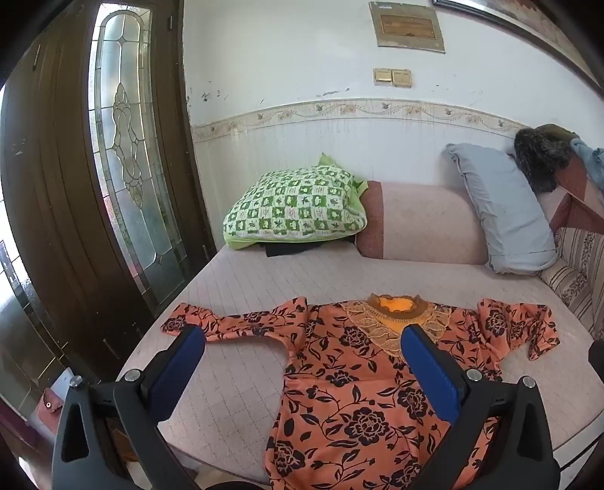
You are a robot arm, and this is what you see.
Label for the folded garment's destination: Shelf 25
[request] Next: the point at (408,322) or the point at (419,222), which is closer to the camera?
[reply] The point at (408,322)
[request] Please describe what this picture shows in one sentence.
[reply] An orange garment with a dark floral pattern lies spread out on a pale padded surface with pillows behind it, while two gripper devices with blue pads extend into the foreground.
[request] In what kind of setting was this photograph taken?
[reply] A room in a home
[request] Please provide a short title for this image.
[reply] Grippers Beside a Floral Garment
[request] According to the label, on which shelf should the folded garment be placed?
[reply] Shelf 25
